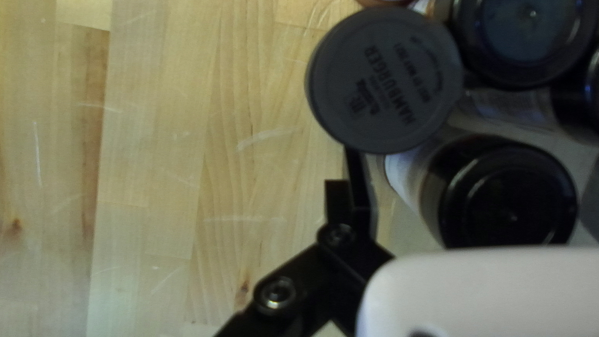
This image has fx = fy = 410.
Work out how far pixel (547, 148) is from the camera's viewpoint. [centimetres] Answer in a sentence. Looking through the camera, pixel (547, 148) is about 22.8 cm away.
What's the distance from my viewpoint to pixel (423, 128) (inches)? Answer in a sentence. The estimated depth of pixel (423, 128) from the camera is 4.5 in.
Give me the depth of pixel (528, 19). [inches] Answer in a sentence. Measured from the camera, pixel (528, 19) is 4.4 in away.
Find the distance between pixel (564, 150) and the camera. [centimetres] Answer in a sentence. Pixel (564, 150) is at a depth of 22.9 cm.
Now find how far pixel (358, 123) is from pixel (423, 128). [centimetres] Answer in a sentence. The Euclidean distance from pixel (423, 128) to pixel (358, 123) measures 1.9 cm.
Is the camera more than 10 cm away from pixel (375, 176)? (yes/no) yes
